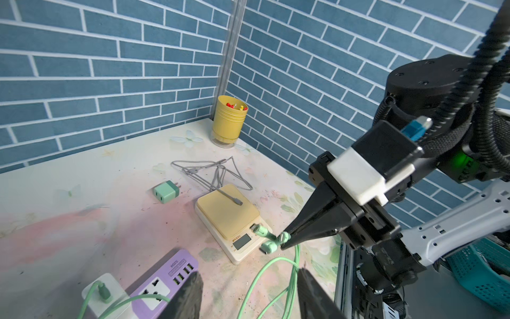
Which direction, left or right, do you sweep the green adapter at [165, 192] to get it farther from the gripper, as the camera sees it? Answer in JSON. Answer: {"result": "left"}
Should someone push the green adapter at [165, 192] rightward, as the camera sees it, to bring it within the gripper's reach? Answer in JSON. Answer: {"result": "yes"}
